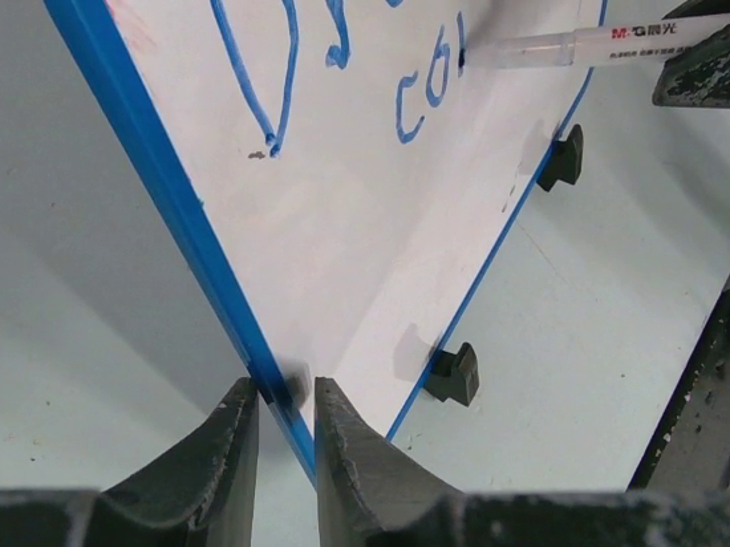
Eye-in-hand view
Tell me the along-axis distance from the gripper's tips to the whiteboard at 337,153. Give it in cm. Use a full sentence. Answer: In the pointing direction, the distance still to close between the jaws and the whiteboard at 337,153 is 3.0 cm.
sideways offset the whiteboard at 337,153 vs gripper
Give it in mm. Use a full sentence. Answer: Laterally, the whiteboard at 337,153 lies away from the gripper tips by 12 mm right.
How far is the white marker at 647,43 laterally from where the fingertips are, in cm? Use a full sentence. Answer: Lining my fingers up with the white marker at 647,43 takes a sideways move of 9.8 cm right.
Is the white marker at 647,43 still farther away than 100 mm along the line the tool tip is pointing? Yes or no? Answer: no
